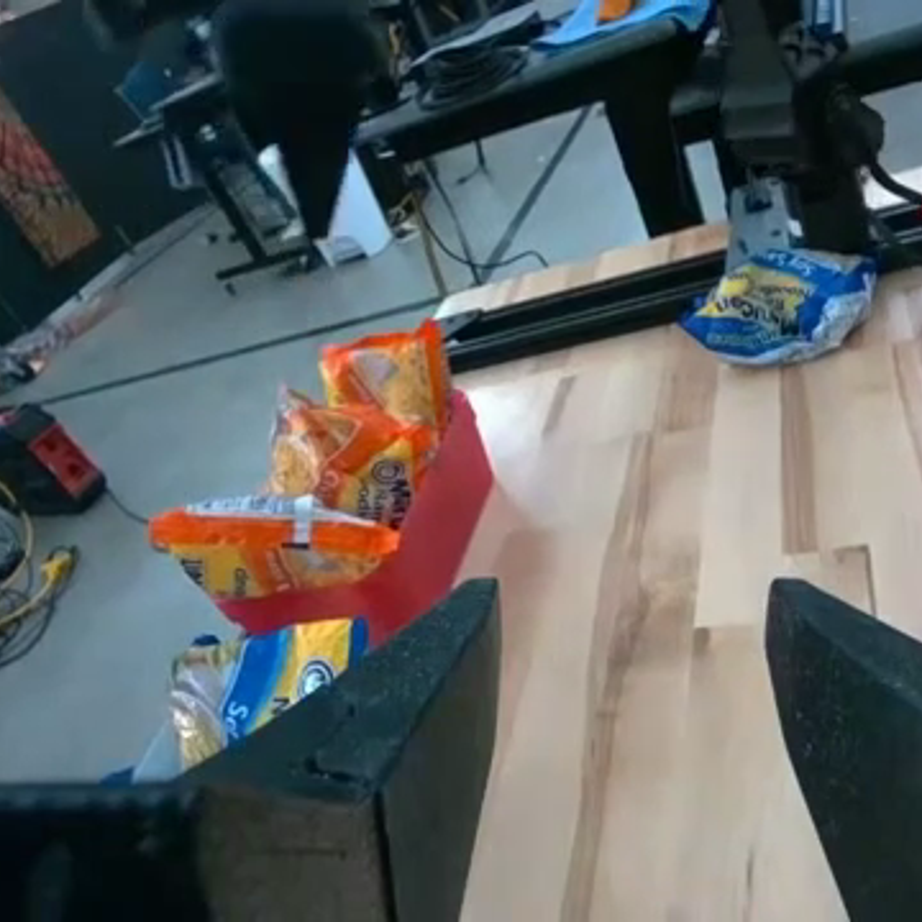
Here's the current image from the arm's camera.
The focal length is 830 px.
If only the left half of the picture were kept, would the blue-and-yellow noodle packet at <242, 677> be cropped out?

no

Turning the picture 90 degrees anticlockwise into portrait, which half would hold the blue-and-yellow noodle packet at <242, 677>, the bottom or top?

bottom

